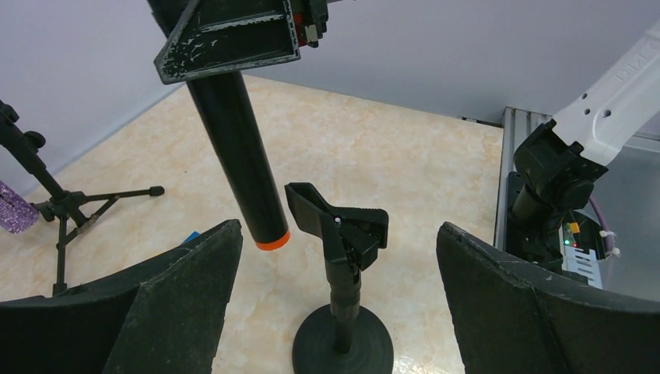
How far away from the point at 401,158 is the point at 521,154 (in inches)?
8.37

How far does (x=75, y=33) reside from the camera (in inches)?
22.56

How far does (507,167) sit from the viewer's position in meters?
0.580

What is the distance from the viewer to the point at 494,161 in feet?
1.951

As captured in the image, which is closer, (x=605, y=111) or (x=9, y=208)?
(x=605, y=111)

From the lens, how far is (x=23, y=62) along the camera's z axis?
1.700ft

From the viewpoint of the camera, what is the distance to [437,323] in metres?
0.393

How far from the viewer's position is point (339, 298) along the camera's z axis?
0.847 ft

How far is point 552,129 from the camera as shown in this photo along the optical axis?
1.298ft

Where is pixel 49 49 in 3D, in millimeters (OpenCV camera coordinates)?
(-468, -225, 544)

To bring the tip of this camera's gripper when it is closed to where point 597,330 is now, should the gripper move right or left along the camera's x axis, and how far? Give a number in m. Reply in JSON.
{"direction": "right", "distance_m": 0.044}

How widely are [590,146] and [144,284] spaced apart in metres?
0.430

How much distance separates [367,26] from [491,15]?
9.34 inches

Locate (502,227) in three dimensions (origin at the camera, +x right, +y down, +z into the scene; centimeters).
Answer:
(24.2, 5.9, 48.6)

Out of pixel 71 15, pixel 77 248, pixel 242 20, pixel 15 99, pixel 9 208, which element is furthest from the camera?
pixel 71 15

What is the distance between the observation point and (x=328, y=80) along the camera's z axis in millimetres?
826

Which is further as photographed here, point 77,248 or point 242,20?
point 77,248

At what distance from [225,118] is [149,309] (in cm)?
16.4

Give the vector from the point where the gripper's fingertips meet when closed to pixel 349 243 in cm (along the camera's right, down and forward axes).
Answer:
(0.9, 1.5, 5.5)

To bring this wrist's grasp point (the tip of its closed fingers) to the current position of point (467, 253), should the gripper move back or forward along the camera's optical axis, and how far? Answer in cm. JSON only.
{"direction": "back", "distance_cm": 3.7}

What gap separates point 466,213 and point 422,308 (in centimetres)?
17.5

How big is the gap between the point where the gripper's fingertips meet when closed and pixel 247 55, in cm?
11.7

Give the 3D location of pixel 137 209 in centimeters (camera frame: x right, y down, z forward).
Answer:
(-30.5, 3.5, 51.4)

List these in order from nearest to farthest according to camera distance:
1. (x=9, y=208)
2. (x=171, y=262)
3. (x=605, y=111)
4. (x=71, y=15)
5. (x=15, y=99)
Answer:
(x=171, y=262)
(x=605, y=111)
(x=9, y=208)
(x=15, y=99)
(x=71, y=15)

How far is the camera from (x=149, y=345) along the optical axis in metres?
0.079

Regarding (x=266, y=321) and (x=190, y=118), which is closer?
(x=266, y=321)

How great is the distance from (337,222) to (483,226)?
357 mm
